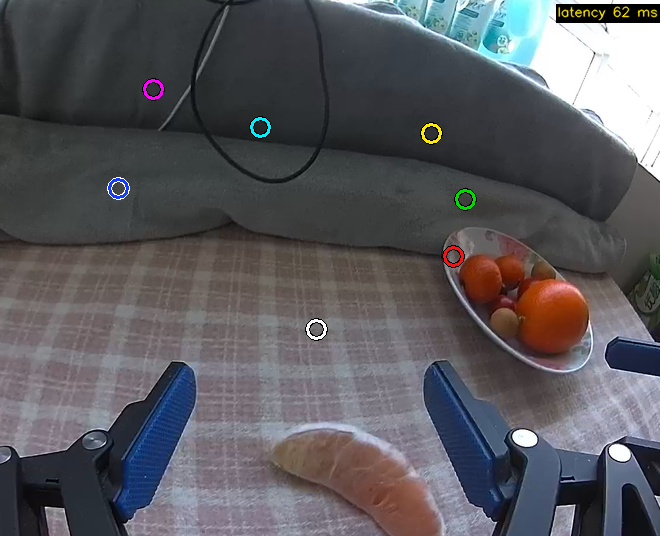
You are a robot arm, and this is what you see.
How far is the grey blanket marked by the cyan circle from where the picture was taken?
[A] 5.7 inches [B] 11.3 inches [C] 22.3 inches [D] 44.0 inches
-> [B] 11.3 inches
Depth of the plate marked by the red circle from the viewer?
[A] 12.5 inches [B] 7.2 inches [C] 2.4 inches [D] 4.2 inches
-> [A] 12.5 inches
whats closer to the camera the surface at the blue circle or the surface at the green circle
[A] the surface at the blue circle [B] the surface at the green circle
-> [A] the surface at the blue circle
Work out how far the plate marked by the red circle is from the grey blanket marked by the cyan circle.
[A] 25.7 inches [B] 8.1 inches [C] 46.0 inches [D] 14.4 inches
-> [B] 8.1 inches
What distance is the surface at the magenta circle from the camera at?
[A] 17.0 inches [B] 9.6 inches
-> [B] 9.6 inches
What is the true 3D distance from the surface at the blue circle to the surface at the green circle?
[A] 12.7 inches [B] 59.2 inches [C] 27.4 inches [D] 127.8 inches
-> [A] 12.7 inches
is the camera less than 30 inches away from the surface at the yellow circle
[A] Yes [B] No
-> [A] Yes
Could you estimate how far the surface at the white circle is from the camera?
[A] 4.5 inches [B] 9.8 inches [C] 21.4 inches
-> [B] 9.8 inches
